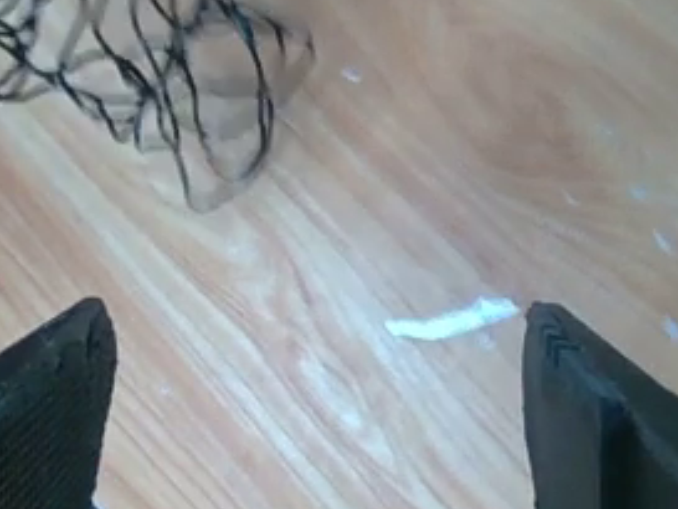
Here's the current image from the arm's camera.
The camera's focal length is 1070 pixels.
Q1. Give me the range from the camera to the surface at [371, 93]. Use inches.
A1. Roughly 11.5 inches.

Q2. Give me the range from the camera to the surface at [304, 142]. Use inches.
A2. Roughly 11.7 inches.

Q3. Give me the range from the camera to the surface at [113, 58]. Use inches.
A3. Roughly 12.8 inches.

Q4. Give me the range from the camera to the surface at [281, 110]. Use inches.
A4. Roughly 11.9 inches.

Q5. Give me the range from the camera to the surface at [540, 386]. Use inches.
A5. Roughly 5.2 inches.

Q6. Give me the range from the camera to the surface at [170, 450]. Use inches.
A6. Roughly 12.0 inches.

